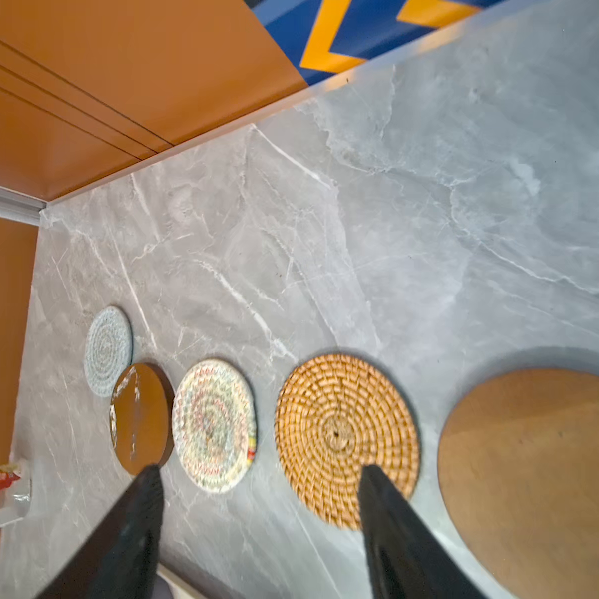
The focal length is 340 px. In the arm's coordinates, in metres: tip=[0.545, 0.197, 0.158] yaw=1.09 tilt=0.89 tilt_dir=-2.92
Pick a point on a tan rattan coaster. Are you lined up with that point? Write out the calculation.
Tan rattan coaster: at (342, 421)
Where the gripper would land, going straight down: (409, 409)
Offset right in the image: about -0.045 m
Offset up in the image: about -0.011 m
Image right, in the arm's axes = (cos(yaw), sin(yaw)) = (cos(1.09), sin(1.09)) = (0.462, 0.887)
Image up, in the arm's axes = (-sin(yaw), cos(yaw)) = (-0.887, 0.462)
Move = offset right * image right + offset up * image up = -0.045 * (0.462, 0.887) + (-0.011) * (-0.887, 0.462) = (-0.011, -0.045) m
Target = tip + move = (0.545, 0.197) + (-0.011, -0.045) = (0.534, 0.152) m
Distance to move = sqrt((-0.011)^2 + (-0.045)^2) = 0.046 m
Lined up (within 0.02 m)? 0.046 >= 0.02, so no
